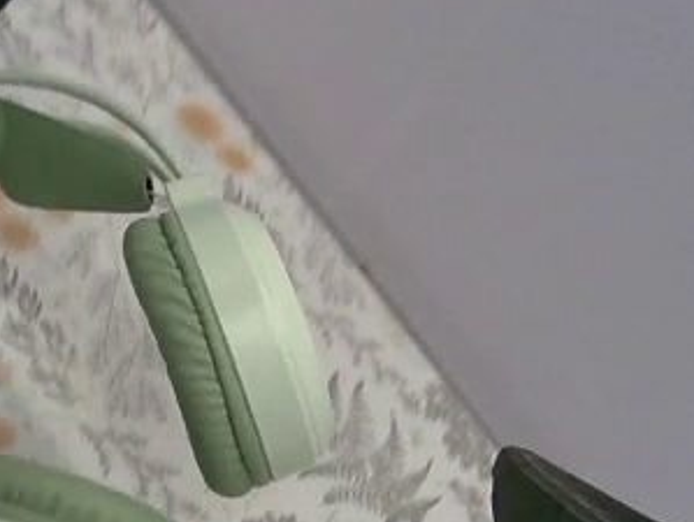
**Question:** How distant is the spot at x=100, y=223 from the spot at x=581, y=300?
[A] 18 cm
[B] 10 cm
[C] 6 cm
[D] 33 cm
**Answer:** D

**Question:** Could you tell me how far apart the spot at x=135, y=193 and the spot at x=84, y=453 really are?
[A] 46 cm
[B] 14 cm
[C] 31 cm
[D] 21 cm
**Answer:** D

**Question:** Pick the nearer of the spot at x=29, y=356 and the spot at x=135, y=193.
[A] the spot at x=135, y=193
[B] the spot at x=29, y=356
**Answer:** A

